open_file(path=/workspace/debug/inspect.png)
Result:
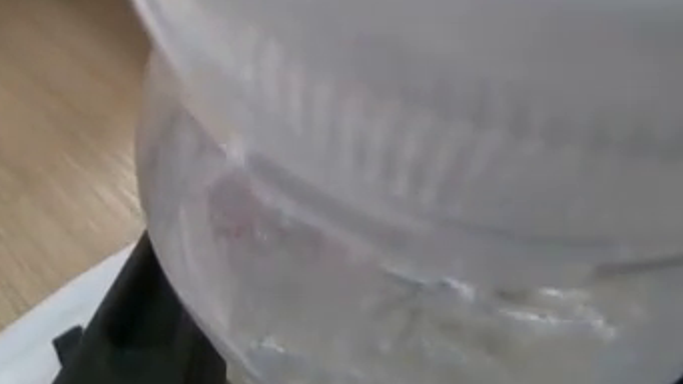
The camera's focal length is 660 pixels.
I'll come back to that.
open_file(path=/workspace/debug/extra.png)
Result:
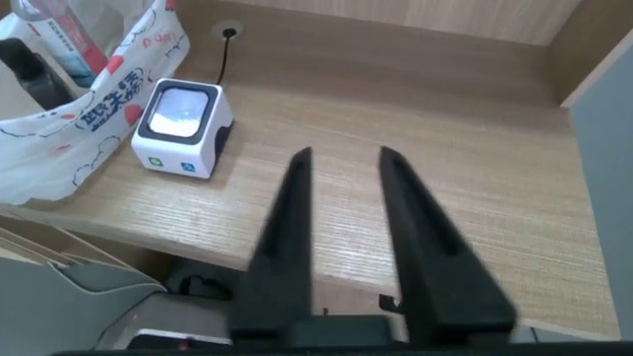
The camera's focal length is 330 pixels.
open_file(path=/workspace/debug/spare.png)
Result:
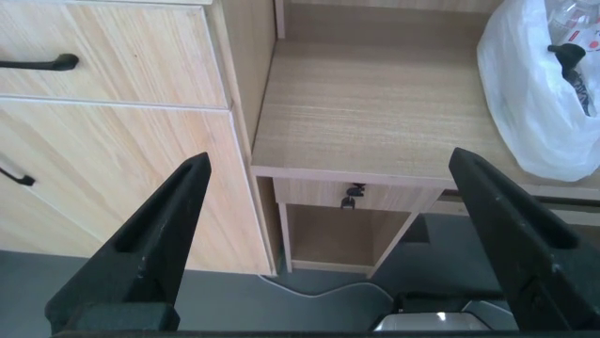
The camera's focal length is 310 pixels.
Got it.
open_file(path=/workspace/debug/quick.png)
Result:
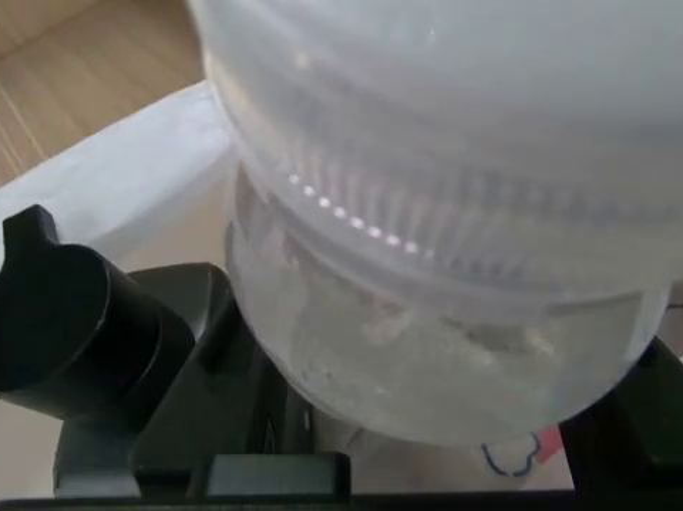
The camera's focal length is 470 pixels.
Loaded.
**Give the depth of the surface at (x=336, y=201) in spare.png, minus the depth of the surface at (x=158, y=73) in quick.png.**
20.5 centimeters.

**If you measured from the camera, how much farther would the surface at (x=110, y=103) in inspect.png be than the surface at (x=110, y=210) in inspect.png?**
5.3 centimeters.

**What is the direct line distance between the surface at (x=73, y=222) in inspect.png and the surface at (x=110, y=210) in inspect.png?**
2.1 centimeters.

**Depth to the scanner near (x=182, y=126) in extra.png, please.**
39.5 centimeters.

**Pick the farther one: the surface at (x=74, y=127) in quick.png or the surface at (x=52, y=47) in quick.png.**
The surface at (x=52, y=47) in quick.png.

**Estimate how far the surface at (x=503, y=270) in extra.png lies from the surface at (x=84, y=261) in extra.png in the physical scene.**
114.7 centimeters.

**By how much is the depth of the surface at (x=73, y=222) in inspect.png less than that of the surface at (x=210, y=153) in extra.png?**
5.5 centimeters.

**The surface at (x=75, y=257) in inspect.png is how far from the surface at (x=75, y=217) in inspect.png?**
2.6 centimeters.

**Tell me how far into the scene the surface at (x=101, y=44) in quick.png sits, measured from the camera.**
37.4 centimeters.

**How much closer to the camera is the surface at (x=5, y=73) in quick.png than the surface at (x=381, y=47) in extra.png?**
17.3 centimeters.

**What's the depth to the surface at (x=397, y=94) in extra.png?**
48.9 centimeters.

